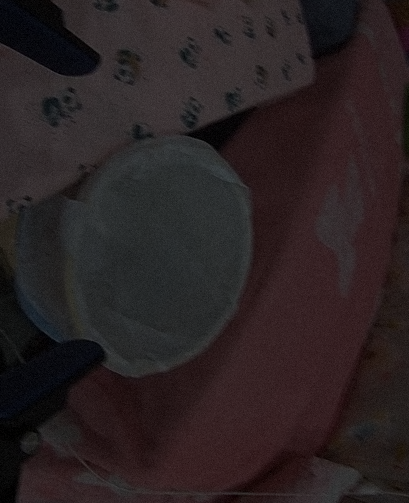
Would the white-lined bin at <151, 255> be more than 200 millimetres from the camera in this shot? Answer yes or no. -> yes
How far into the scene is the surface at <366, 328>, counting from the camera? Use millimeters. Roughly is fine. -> about 885 millimetres
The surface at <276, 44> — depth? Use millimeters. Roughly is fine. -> about 423 millimetres
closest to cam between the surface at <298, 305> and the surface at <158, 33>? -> the surface at <158, 33>
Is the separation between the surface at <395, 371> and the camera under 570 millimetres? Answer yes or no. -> no
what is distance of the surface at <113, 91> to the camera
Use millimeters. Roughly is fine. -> about 251 millimetres
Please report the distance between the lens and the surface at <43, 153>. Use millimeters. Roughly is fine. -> about 219 millimetres
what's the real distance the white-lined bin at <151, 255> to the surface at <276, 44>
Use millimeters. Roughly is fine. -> about 385 millimetres
